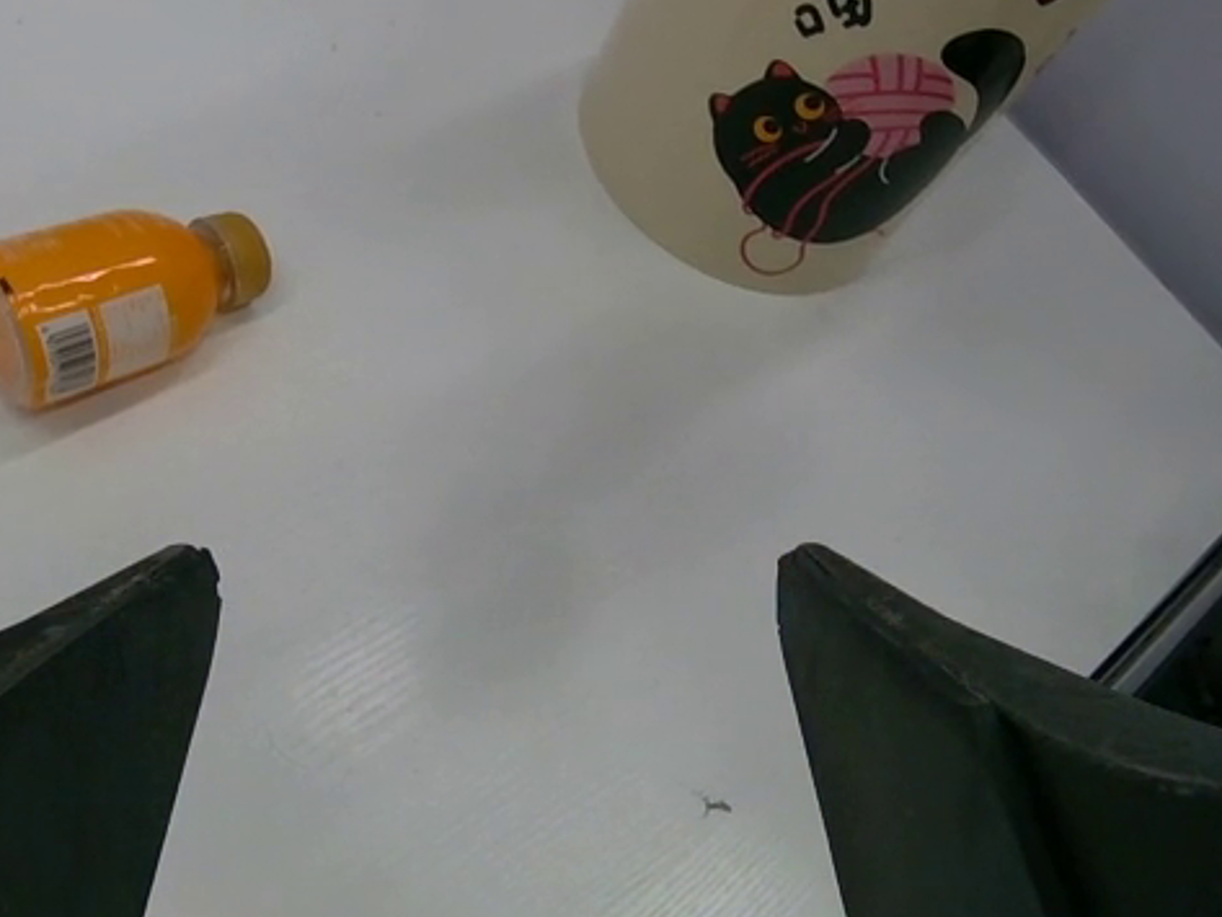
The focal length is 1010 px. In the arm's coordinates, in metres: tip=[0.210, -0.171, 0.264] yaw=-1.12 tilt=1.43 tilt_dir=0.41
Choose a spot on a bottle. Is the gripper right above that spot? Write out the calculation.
Bottle: pixel (73, 308)
Where the gripper would land: (307, 843)
Error right in the image ≈ -0.111 m
Error up in the image ≈ 0.170 m
Image right, in the arm's axes = (cos(yaw), sin(yaw)) = (cos(-1.12), sin(-1.12)) = (0.436, -0.900)
Image up, in the arm's axes = (-sin(yaw), cos(yaw)) = (0.900, 0.436)
Move = error right × image right + error up × image up = -0.111 × (0.436, -0.900) + 0.170 × (0.900, 0.436) = (0.105, 0.174) m
Goal = tip + move = (0.210, -0.171) + (0.105, 0.174) = (0.315, 0.003) m
Length of the move = √(0.105² + 0.174²) = 0.203 m
Lined up (within 0.02 m)? 0.203 ≥ 0.02, so no
